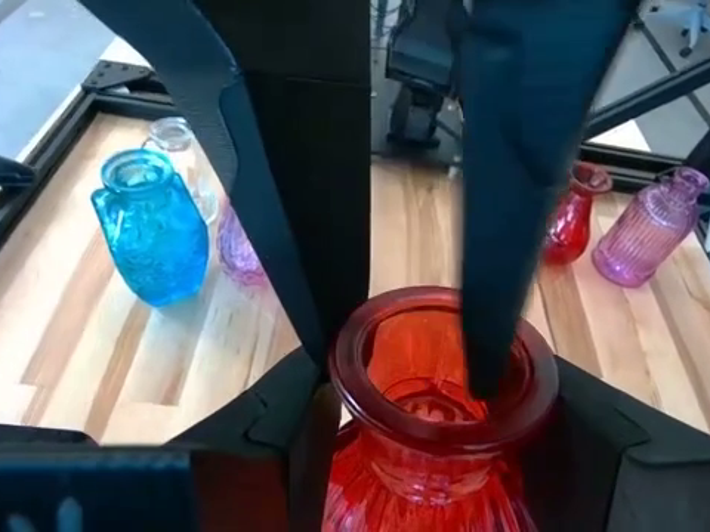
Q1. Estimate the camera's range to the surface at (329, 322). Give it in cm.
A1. It's 8.1 centimeters away.

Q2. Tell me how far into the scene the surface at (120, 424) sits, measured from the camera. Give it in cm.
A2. The depth is 34.9 centimeters.

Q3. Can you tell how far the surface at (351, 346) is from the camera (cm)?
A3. Estimated at 8.1 centimeters.

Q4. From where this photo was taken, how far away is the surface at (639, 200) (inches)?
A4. 17.9 inches.

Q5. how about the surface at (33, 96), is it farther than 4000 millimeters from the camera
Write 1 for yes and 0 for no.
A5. 0

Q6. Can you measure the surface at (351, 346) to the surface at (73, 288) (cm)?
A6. It's about 40.9 centimeters.

